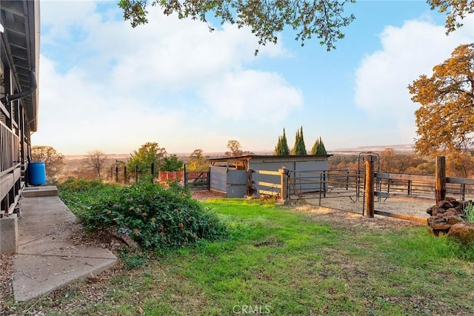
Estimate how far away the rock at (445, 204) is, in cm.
488.7
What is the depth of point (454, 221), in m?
4.113
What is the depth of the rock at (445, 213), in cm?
450.4
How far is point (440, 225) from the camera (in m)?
4.227
